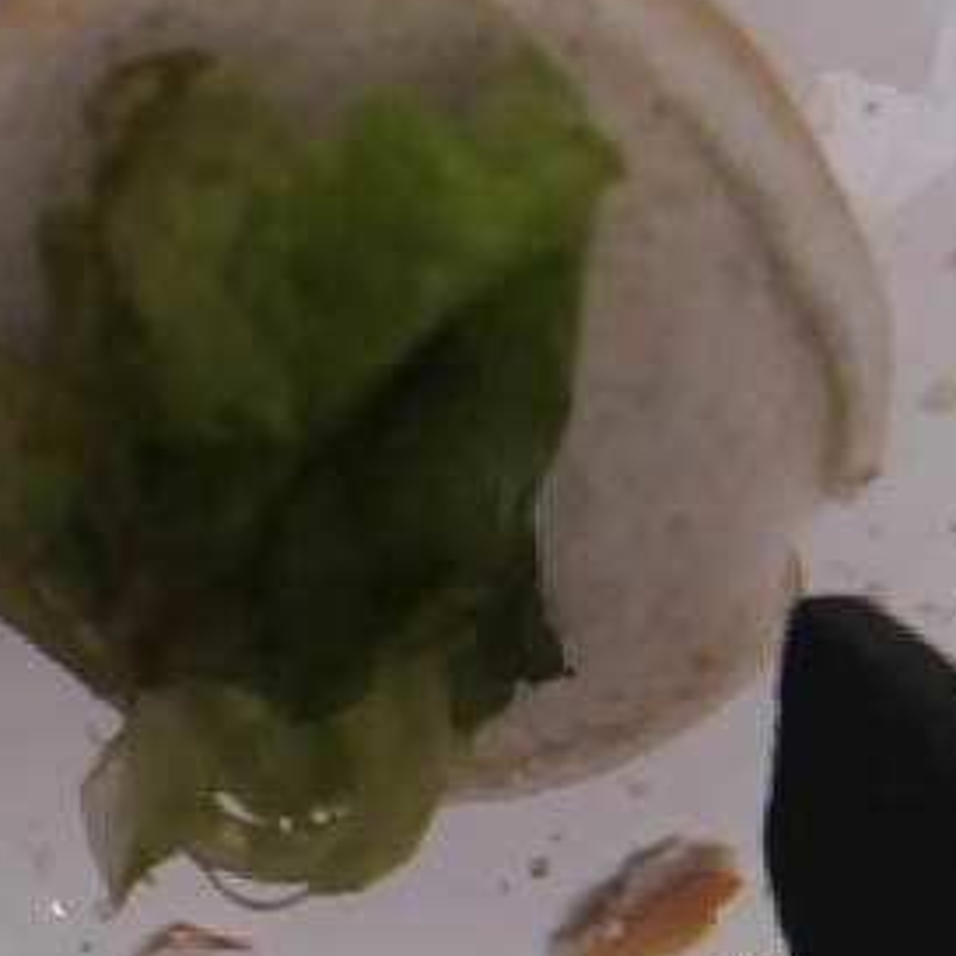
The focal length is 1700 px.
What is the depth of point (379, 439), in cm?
12.7
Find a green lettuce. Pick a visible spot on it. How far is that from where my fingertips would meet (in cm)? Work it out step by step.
Where the fingertips would meet: pixel (259, 728), depth ≈ 11.9 cm
Green lettuce: pixel (246, 485), depth ≈ 12.9 cm
Forward = object depth - fingertip depth = 12.9 - 11.9 = 1.0 cm
Right of the fingertips ≈ -0.1 cm
Down from the fingertips ≈ -1.6 cm
Distance = sqrt(forward^2 + right^2 + down^2) = sqrt(1.0^2 + (-0.1)^2 + (-1.6)^2) = 1.9 cm
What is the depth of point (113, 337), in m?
0.14
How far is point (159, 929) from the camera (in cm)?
20.1
